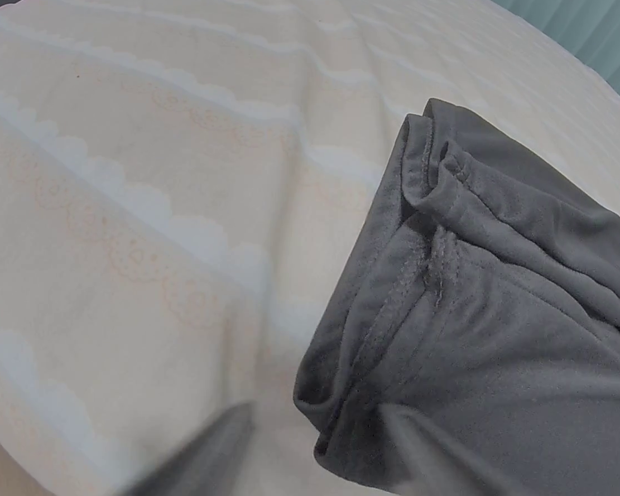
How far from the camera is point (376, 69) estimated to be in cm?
20.0

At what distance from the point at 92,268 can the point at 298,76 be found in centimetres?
16.0

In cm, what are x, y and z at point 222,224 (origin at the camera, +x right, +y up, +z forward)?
(-3.4, 0.9, 11.1)

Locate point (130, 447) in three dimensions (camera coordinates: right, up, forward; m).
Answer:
(-0.055, -0.060, 0.068)

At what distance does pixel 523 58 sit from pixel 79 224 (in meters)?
0.616

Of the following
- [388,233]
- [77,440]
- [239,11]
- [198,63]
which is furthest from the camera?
[239,11]

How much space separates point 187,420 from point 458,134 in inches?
8.63

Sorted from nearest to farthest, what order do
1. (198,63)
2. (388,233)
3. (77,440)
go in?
(77,440)
(388,233)
(198,63)

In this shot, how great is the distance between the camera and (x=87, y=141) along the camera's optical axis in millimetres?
120

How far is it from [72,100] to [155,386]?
17.1cm

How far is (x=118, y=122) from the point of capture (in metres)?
0.129

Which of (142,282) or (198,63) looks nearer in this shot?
(142,282)

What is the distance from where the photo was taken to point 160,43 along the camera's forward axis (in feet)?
0.569

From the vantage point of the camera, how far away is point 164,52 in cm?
16.8

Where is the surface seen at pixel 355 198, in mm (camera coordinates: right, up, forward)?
(21, 23, 131)

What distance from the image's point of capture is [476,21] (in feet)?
1.358

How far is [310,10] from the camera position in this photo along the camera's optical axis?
0.242m

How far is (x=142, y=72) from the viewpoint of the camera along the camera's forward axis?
153 millimetres

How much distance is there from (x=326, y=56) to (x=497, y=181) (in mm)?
150

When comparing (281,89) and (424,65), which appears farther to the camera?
(424,65)

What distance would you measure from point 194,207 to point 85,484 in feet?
0.351

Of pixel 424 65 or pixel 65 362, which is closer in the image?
pixel 65 362

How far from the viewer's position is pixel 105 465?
6.3 cm
